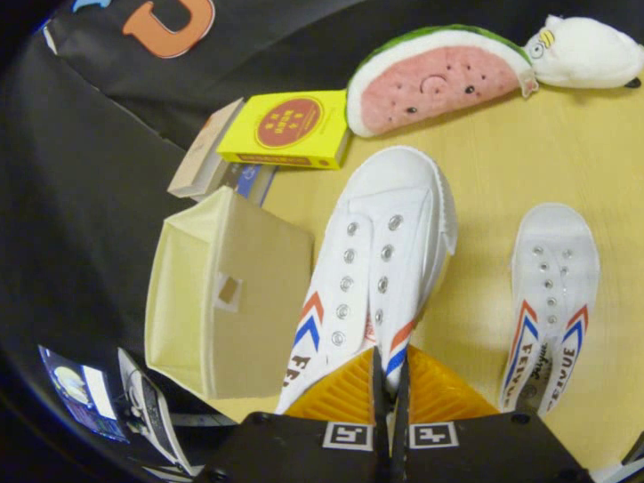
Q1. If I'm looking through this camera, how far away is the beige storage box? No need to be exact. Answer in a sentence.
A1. From the viewpoint of this photo, the beige storage box is 28 cm away.

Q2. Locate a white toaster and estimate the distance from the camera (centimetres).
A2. This photo doesn't show any white toaster.

